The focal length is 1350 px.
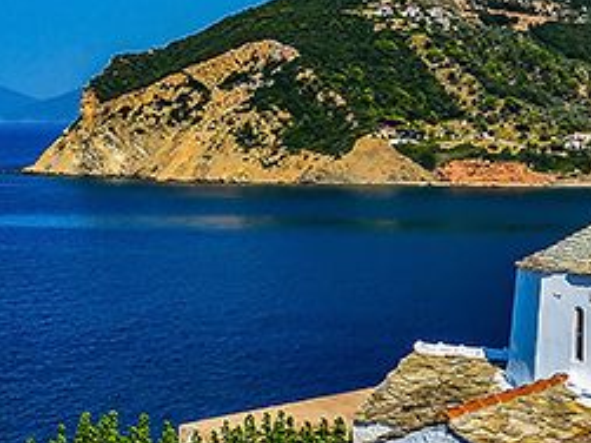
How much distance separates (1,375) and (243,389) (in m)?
10.9

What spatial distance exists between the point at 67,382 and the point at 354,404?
68.4 feet

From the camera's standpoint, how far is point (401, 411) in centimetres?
2077

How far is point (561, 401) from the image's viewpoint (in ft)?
59.5

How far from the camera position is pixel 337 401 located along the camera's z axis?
40.2 metres

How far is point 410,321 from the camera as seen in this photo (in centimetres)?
7544

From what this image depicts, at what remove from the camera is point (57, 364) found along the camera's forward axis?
202 feet

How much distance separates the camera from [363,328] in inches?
2890

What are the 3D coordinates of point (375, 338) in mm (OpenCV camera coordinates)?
(4053, 6018, 70497)

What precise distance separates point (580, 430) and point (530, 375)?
2086mm

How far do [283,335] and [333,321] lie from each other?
18.1 feet

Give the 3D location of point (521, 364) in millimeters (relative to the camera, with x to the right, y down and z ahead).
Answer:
(3208, 2058, 19963)

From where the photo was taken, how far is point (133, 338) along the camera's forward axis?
68697 mm

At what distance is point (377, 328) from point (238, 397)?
62.4 ft

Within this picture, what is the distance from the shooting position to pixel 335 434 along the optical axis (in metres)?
27.3

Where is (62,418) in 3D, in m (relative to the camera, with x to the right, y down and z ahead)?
(-8.95, 7.60, 51.32)

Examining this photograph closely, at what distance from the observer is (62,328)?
71.3 meters

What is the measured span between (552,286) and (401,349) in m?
49.0
